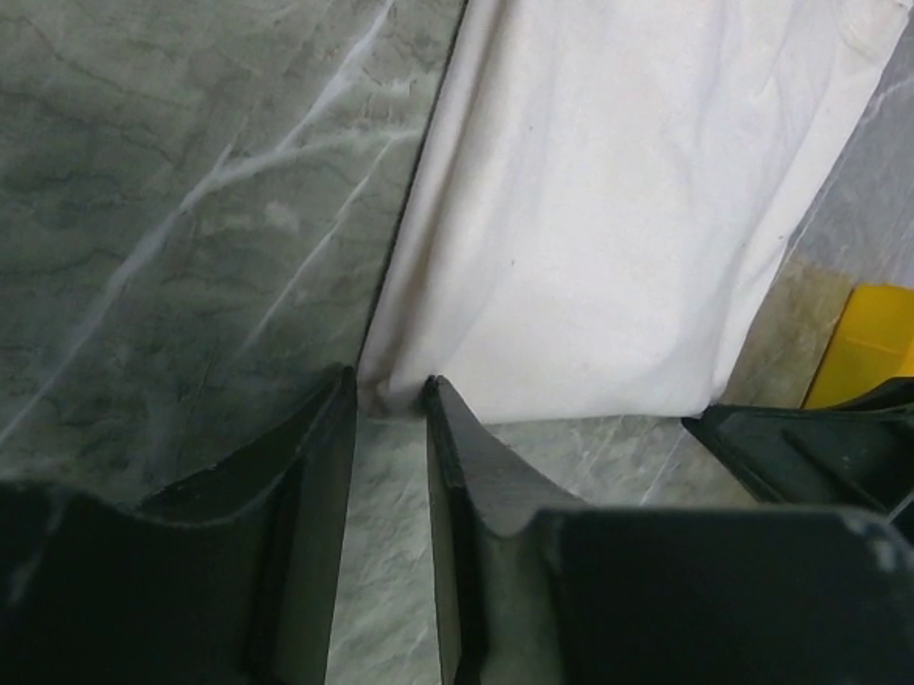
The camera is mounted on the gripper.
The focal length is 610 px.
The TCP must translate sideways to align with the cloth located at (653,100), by 8 cm right.
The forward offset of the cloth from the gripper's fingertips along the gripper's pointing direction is 9 cm.
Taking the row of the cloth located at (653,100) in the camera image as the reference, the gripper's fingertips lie below it.
